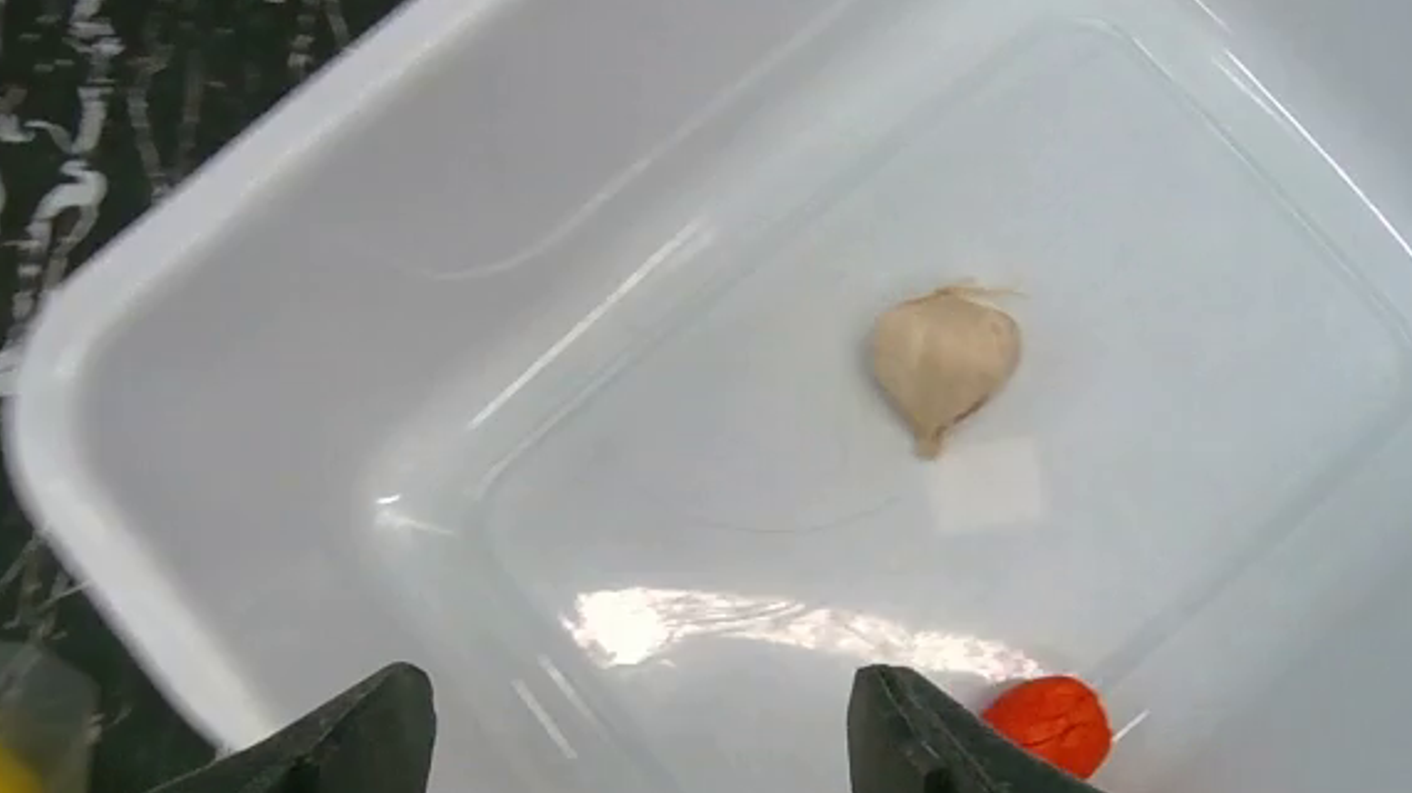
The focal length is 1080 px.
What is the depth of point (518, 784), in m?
0.376
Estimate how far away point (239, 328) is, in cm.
27.9
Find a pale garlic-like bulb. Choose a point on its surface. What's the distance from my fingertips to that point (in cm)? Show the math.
Where the fingertips would meet: at (637, 685), depth: about 14.9 cm
Pale garlic-like bulb: at (940, 338), depth: about 34.9 cm
Ahead = object depth - fingertip depth = 34.9 - 14.9 = 20.0 cm
Right of the fingertips: about 8.7 cm
Down from the fingertips: about -9.0 cm
Total distance = sqrt(ahead^2 + right^2 + down^2) = sqrt(20.0^2 + 8.7^2 + (-9.0)^2) = 23.6 cm
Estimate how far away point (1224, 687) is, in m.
0.371
